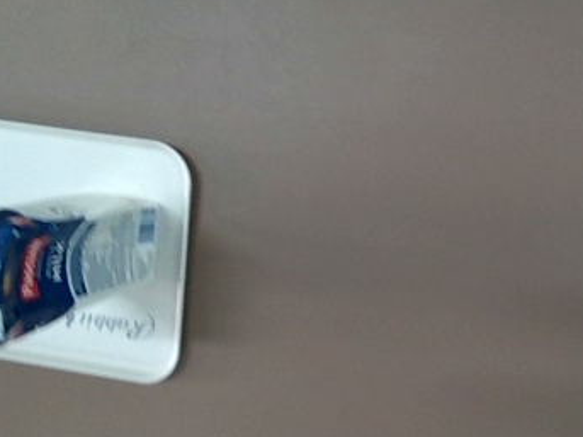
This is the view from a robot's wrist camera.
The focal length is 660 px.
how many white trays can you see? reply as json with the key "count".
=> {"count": 1}
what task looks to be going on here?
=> maybe picking up or placing a package
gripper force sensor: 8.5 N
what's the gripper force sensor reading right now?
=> the gripper force sensor reads 8.5 N.
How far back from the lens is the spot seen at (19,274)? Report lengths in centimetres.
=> 45.6
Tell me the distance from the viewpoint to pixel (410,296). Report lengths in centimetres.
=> 56.2
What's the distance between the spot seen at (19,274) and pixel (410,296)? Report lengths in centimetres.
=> 29.9
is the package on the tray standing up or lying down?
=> lying down
